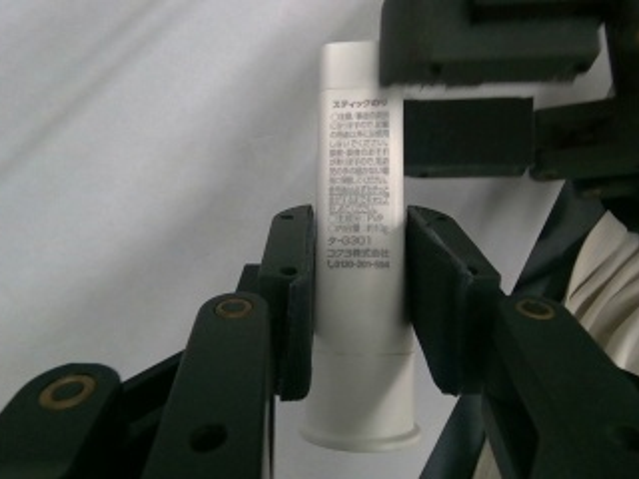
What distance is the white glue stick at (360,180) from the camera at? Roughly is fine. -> 9 cm
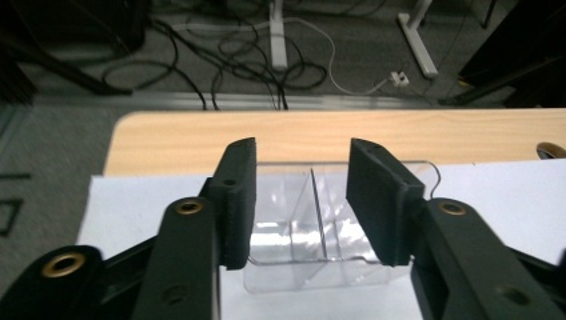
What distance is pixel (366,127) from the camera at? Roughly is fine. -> 35 cm
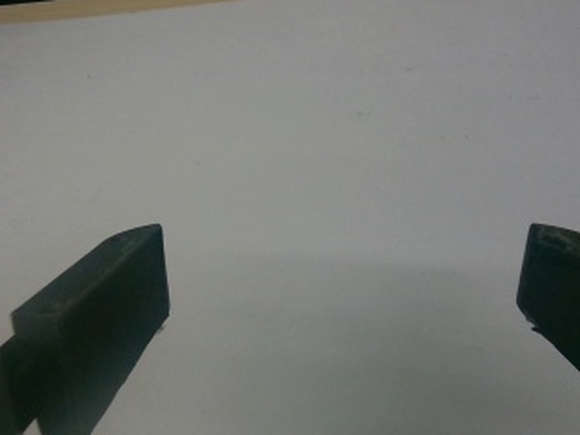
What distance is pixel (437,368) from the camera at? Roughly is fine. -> 15 cm
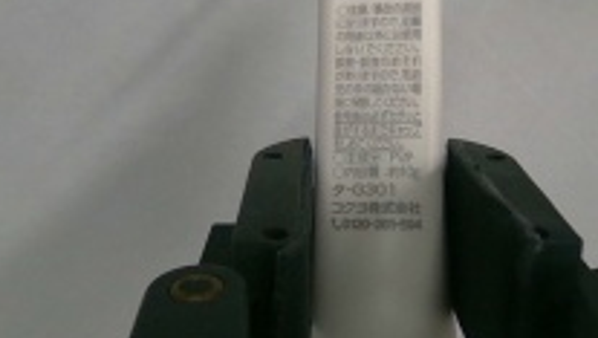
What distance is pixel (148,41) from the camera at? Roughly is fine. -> 14 cm
